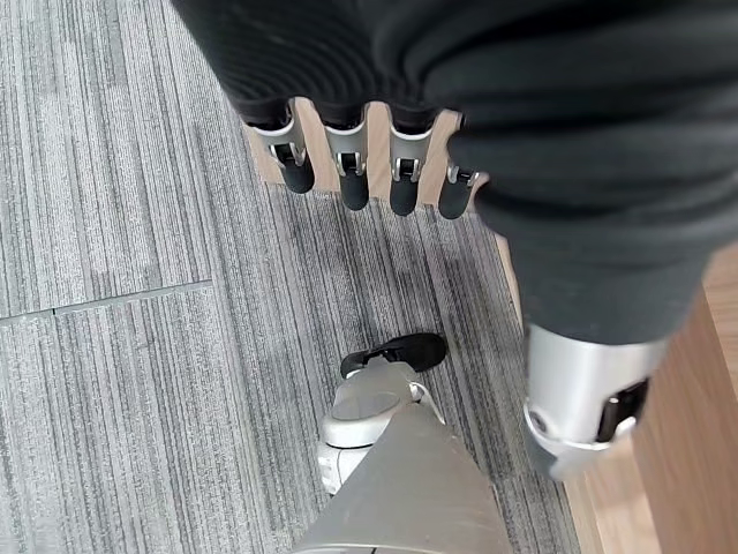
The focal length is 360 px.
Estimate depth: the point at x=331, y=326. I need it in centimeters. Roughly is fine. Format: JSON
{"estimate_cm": 61}
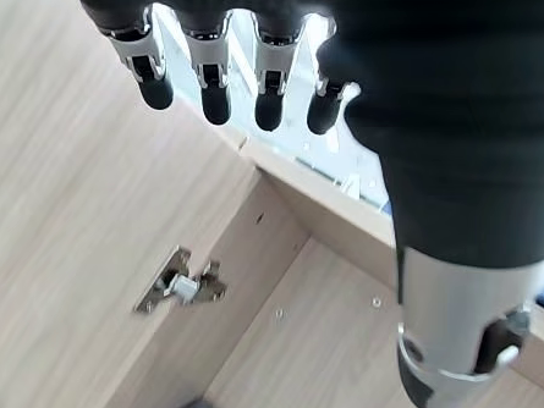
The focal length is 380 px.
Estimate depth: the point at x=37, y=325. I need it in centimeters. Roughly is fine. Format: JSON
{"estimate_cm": 23}
